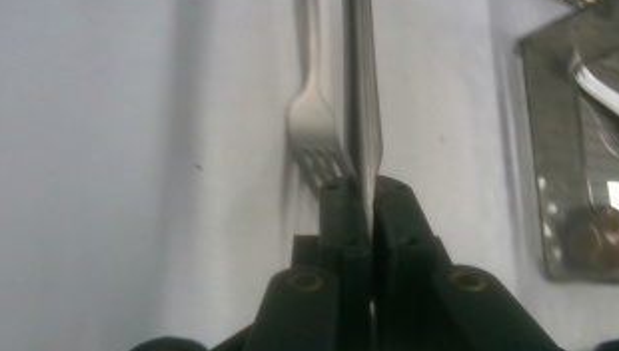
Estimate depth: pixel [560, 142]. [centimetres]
23.3
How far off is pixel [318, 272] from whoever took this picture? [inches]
2.9
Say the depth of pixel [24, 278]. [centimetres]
12.7
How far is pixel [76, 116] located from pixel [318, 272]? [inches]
4.3
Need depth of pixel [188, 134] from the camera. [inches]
6.2
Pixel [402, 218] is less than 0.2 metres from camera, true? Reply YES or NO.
YES
